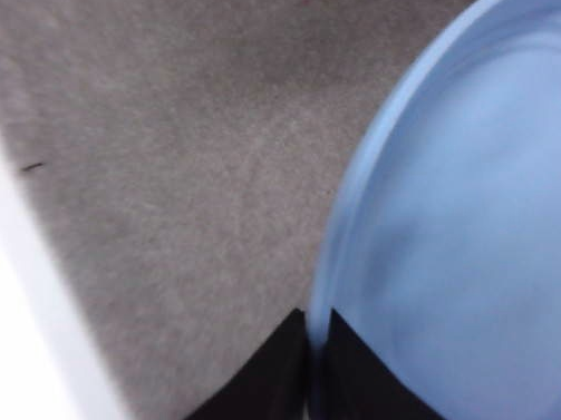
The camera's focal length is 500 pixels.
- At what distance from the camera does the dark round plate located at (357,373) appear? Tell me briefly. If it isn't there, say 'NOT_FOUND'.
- NOT_FOUND
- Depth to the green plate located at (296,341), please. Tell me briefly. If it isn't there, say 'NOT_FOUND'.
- NOT_FOUND
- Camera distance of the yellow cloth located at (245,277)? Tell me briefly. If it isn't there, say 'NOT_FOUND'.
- NOT_FOUND
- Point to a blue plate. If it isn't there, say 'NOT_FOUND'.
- (503,253)
